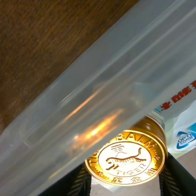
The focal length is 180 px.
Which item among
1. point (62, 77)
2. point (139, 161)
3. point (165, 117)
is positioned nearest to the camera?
point (139, 161)

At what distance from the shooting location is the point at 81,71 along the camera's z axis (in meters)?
0.13

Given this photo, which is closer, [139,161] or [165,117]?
[139,161]

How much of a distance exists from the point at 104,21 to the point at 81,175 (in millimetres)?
91

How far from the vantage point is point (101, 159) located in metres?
0.08

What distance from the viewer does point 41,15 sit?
4.48 inches

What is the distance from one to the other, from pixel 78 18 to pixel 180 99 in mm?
86

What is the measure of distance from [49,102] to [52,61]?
0.03m

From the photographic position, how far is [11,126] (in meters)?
0.16

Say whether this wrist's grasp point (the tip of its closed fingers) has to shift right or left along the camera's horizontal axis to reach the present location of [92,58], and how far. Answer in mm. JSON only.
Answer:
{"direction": "left", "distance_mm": 18}

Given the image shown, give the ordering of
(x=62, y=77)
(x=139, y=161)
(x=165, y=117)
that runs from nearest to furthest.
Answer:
(x=139, y=161) → (x=165, y=117) → (x=62, y=77)

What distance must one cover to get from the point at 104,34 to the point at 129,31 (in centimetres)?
1.7

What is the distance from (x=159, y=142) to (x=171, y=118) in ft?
0.13

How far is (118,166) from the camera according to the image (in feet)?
0.28

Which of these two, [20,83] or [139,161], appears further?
[20,83]

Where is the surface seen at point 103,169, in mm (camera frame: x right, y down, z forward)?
(3, 35, 86)

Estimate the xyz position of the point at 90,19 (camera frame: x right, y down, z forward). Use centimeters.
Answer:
(-0.4, -5.0, 11.4)

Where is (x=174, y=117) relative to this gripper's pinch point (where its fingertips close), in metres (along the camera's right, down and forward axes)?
(0.035, -0.021, 0.016)

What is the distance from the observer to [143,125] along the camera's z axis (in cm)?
8.0

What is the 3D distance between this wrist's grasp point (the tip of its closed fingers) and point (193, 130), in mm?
55

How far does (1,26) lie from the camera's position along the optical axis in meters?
0.12

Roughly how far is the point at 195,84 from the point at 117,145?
0.07m

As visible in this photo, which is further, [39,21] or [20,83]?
[20,83]

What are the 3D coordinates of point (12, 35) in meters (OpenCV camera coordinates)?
(-0.053, -0.039, 0.120)

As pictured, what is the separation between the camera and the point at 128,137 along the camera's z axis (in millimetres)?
77

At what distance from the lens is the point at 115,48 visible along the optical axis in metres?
0.12
